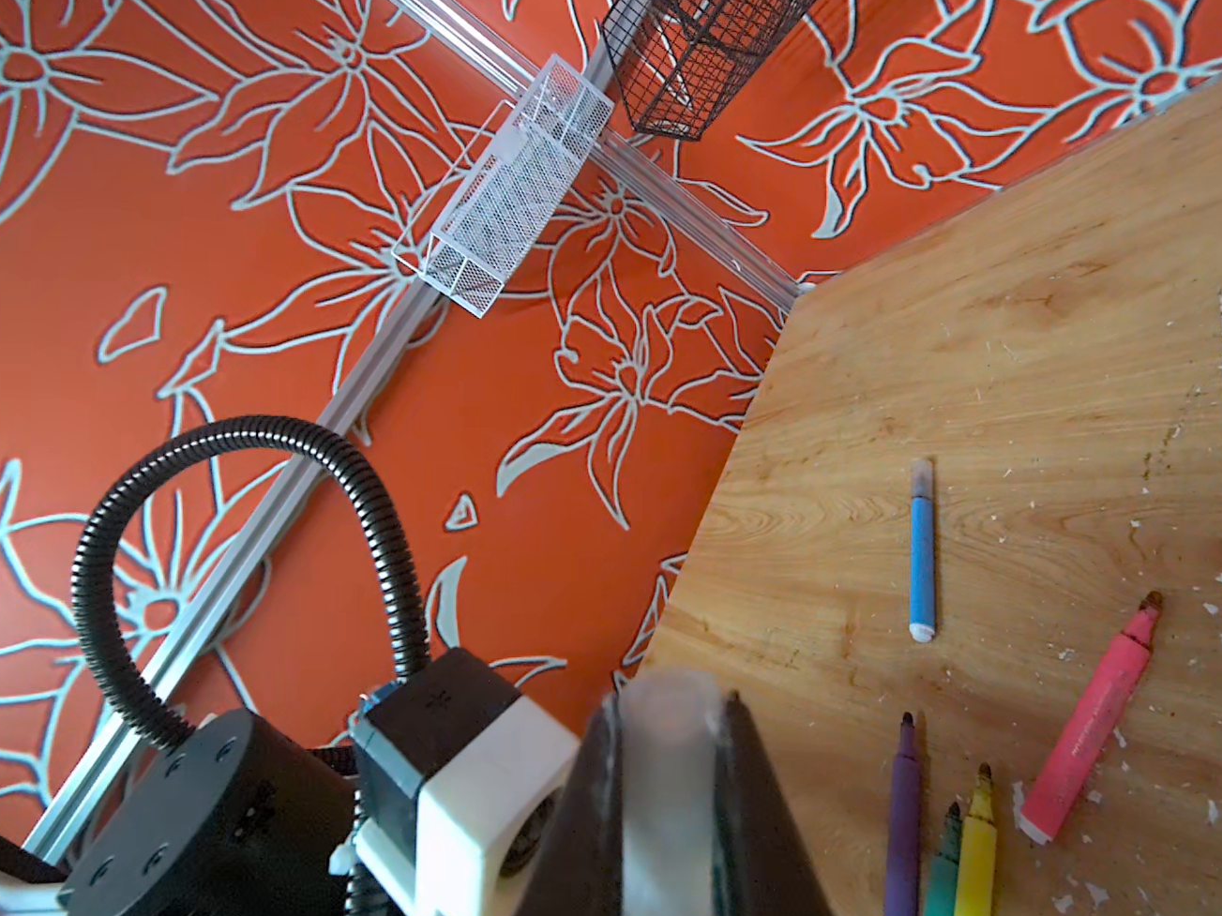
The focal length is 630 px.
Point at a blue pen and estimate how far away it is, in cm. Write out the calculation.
Position in the image: (926, 466)
Edge pixels: (922, 458), (922, 641)
Span in pixels = 641 − 458 = 183 px
Physical span ≈ 13.5 cm
Depth = focal length × physical span / span in pixels = 630 × 13.5 / 183 = 46.5 cm
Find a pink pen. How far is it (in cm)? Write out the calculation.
Position in the image: (1125, 661)
Edge pixels: (1030, 838), (1160, 594)
Span in pixels = √((1160 − 1030)² + (838 − 594)²) = 276 px
Physical span ≈ 12.4 cm
Depth = focal length × physical span / span in pixels = 630 × 12.4 / 276 = 28.3 cm
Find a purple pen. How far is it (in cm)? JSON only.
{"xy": [907, 774], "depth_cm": 36.1}
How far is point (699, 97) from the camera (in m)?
0.711
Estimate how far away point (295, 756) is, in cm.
20.1
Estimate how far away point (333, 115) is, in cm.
74.5
